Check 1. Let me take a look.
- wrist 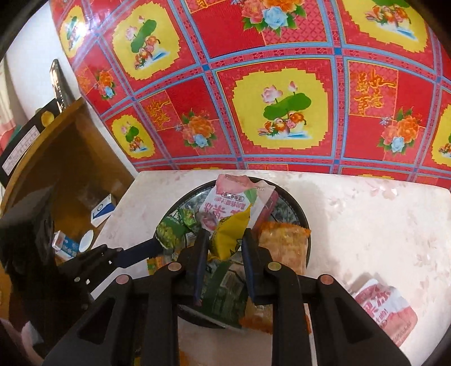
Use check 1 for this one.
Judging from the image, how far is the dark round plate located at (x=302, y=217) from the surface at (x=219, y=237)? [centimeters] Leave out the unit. 9.1
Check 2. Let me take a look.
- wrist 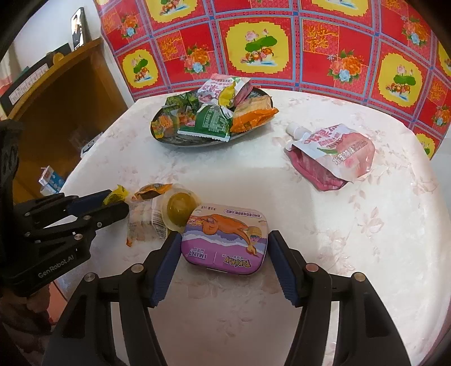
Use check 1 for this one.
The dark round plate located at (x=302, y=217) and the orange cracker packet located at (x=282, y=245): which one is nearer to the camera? orange cracker packet
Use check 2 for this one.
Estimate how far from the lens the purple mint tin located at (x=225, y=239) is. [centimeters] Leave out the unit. 11.3
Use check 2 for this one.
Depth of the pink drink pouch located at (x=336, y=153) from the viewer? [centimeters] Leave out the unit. 11.8
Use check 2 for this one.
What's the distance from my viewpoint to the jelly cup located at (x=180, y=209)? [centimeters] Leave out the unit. 14.0
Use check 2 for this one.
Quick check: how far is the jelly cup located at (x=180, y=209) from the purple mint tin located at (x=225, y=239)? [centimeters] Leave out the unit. 4.9
